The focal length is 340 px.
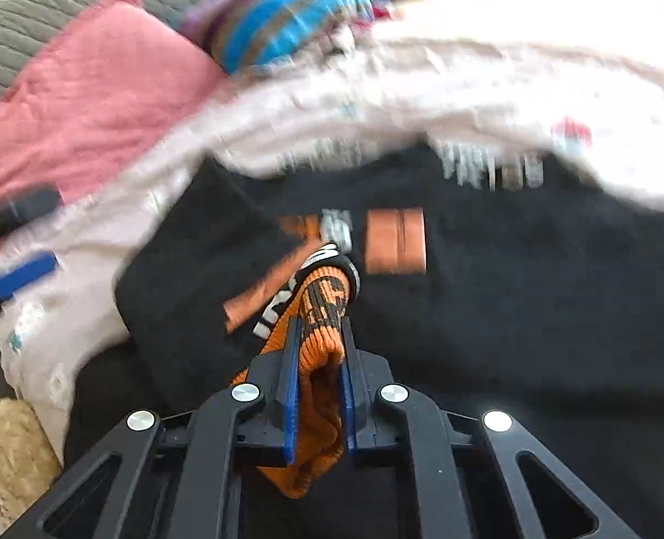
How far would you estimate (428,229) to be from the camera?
9.47 inches

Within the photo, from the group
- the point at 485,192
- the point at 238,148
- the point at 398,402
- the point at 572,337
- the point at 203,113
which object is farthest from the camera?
the point at 203,113

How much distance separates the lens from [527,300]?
18.4cm

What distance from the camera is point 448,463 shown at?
54 millimetres

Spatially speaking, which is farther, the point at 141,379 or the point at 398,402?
the point at 141,379

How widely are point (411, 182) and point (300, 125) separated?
0.211m

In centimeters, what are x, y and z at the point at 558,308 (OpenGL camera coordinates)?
(14.0, -2.7, -17.4)

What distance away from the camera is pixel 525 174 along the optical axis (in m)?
0.251

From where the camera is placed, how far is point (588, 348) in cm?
15.1

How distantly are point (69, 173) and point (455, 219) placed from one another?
23.93 inches

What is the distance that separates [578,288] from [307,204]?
0.222 metres

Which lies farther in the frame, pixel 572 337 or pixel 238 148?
pixel 238 148

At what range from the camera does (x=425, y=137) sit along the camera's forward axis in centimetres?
30.0

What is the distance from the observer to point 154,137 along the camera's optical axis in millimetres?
572

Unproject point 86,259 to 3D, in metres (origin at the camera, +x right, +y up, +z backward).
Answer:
(-0.293, 0.007, -0.328)

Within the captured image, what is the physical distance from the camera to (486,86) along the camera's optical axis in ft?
1.298

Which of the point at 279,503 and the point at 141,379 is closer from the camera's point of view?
the point at 279,503

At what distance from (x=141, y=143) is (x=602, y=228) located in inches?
28.16

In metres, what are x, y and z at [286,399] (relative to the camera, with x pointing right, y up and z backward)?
(-0.011, -0.031, -0.076)

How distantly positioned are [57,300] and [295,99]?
43.9 cm

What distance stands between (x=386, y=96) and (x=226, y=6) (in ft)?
1.789

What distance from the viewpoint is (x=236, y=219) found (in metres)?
0.259

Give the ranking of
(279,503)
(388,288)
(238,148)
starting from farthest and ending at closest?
1. (238,148)
2. (388,288)
3. (279,503)
